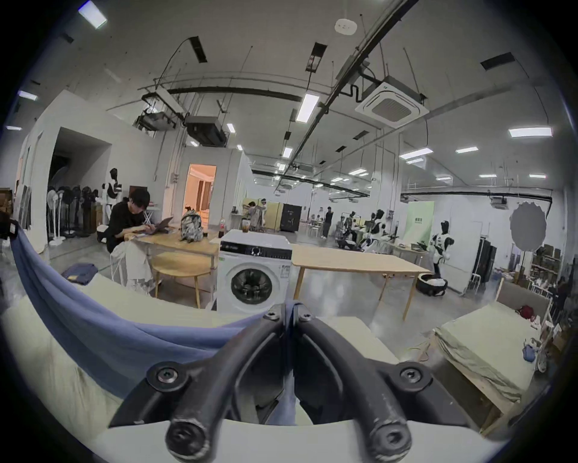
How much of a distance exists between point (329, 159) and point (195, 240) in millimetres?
8618

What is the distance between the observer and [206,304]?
160.2cm

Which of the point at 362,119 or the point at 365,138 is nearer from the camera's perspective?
the point at 362,119

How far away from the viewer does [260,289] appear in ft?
4.582

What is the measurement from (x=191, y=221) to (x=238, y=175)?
511.4cm

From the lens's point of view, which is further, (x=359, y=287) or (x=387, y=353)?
(x=359, y=287)

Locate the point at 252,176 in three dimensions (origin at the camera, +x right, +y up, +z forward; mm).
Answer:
(-1740, 2648, 7857)

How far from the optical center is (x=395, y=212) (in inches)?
229.81

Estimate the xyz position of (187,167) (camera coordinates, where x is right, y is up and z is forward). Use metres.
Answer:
(-3.830, 2.428, 5.445)

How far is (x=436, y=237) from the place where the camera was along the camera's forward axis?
2.760 metres

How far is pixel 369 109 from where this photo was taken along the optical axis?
2.421 meters

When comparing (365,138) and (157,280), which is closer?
(157,280)

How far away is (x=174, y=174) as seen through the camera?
16.694ft

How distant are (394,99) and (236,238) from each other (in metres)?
3.084

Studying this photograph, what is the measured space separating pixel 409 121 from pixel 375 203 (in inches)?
159.02

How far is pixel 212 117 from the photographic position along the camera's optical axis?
157.41 inches

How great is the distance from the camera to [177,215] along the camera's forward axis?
5558 millimetres
